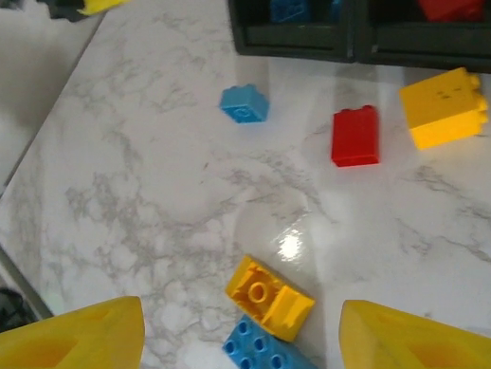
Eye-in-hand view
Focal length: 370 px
Is a rightward sweep from the image centre the one that risks meeting the yellow lego at (443, 108)?
yes
Someone told to hand over the left one of the small blue lego at (245, 104) and the yellow lego at (443, 108), as seen in this photo, gives the small blue lego at (245, 104). Was that wrong?
no
